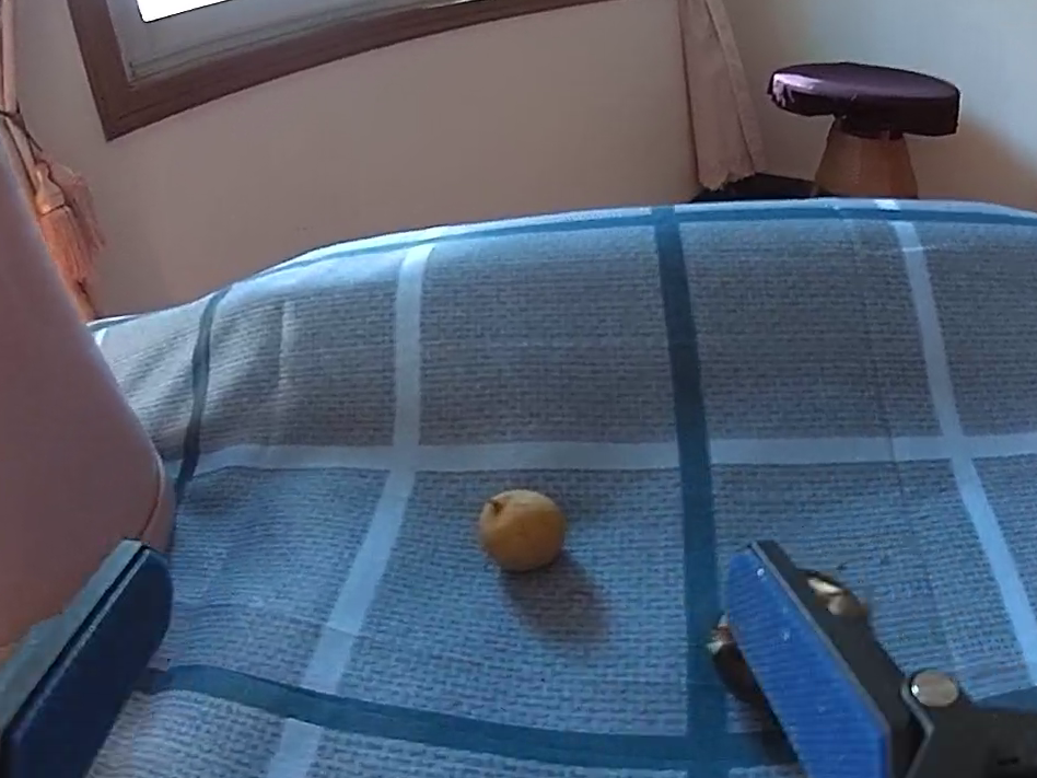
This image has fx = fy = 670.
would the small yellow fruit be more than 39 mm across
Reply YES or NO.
NO
